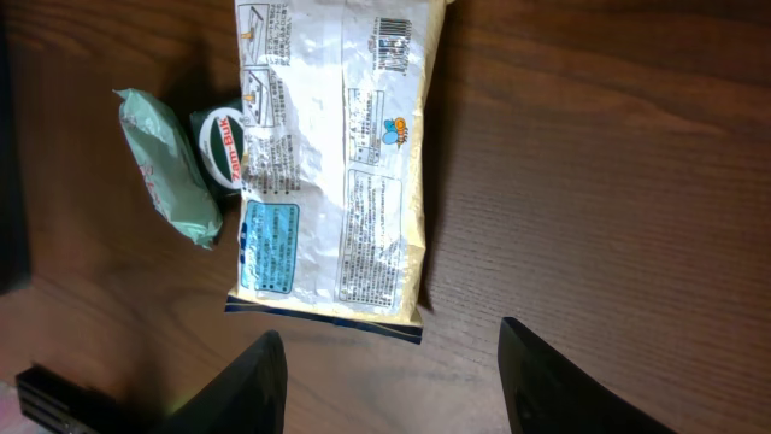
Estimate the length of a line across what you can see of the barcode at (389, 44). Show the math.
Actual size ≈ 1.6 cm
Opposite edges: (377, 43), (409, 46)
Size in pixels = √((409 − 377)² + (46 − 43)²) = 32 px
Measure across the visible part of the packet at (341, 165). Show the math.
Actual size ≈ 10.5 cm
Opposite edges: (242, 158), (421, 171)
Size in pixels = √((421 − 242)² + (171 − 158)²) = 179 px
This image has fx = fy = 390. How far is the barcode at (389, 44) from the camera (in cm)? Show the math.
Distance = focal length × actual size ÷ size in pixels = 390 × 1.6 ÷ 32 = 19.5 cm
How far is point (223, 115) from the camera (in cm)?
26.5
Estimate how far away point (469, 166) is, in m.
0.234
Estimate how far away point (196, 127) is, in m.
0.276
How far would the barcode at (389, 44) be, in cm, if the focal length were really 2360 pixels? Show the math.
Distance = focal length × actual size ÷ size in pixels = 2360 × 1.6 ÷ 32 = 118.0 cm
